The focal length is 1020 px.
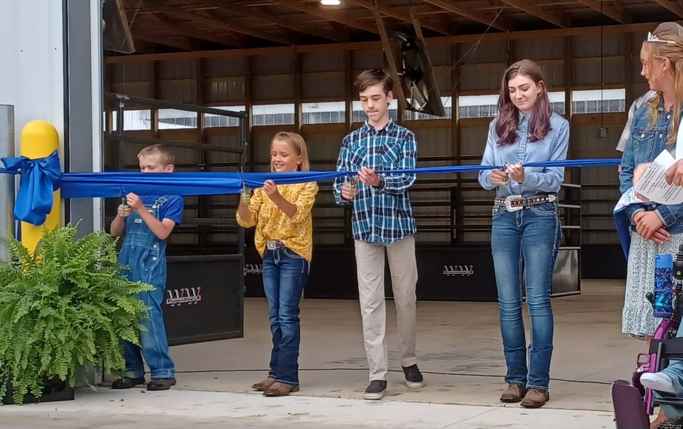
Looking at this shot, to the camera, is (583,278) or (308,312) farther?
(583,278)

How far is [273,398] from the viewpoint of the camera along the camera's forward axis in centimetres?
466

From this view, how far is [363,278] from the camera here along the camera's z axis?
4684 mm

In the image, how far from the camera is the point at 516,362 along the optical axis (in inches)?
175

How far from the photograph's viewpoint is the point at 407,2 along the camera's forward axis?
54.6 feet

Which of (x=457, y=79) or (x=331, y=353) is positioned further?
(x=457, y=79)

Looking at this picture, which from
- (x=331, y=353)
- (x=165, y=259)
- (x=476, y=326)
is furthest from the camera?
(x=476, y=326)

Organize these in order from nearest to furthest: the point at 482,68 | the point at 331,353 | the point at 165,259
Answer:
the point at 165,259 < the point at 331,353 < the point at 482,68

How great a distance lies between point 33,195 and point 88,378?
938mm

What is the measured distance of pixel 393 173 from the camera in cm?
461

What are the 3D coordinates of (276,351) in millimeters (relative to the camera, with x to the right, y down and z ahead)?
(-314, 662, 4910)

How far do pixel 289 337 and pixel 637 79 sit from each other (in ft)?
49.8

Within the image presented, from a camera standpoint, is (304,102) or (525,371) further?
(304,102)

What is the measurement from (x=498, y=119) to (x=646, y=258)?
1.23m

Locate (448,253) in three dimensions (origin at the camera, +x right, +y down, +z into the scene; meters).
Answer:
(1.34, 0.49, 12.79)

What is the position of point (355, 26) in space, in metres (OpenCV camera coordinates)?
(0.25, -3.31, 17.97)

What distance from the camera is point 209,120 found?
69.1 ft

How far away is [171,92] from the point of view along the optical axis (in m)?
21.1

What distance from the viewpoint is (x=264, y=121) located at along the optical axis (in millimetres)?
20766

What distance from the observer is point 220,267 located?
287 inches

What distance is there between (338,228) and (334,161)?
15.8 ft

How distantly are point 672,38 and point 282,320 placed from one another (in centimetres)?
224

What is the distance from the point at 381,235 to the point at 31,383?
1.69m
